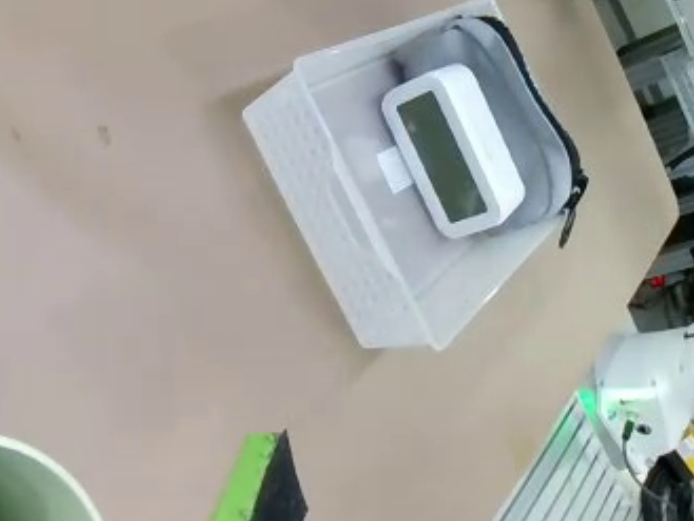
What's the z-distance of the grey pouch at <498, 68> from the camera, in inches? about 24.4 inches
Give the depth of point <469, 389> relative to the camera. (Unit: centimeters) about 63.8 centimeters
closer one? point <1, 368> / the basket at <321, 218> point <1, 368>
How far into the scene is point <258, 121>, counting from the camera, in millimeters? about 521 millimeters
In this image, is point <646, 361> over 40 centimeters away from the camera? yep
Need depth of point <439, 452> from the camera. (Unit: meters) about 0.594 meters
